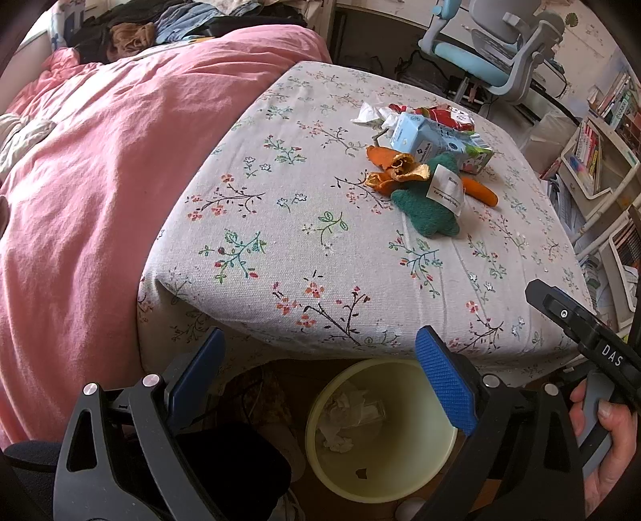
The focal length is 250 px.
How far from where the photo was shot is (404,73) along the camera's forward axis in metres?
1.090

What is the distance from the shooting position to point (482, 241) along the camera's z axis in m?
0.197

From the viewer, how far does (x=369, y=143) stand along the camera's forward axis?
0.808 feet

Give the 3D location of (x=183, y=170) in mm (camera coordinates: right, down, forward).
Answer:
(-122, -81, 187)

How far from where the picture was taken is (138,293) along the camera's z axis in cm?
14.5

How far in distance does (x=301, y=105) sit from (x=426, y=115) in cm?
16.1

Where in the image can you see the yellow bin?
(401, 481)

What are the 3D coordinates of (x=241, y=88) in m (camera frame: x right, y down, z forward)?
(-0.104, -0.232, 0.261)

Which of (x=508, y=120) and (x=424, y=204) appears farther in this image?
(x=508, y=120)

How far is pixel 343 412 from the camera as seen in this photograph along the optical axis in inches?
15.99

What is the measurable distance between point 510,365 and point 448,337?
0.107 m

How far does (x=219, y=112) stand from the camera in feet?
0.755

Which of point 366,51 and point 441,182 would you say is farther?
point 366,51

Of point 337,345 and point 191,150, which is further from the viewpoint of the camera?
point 191,150

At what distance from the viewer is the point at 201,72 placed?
0.799ft

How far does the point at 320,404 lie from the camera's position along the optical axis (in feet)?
0.861

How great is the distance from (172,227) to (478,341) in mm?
238

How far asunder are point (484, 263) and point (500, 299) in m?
0.036
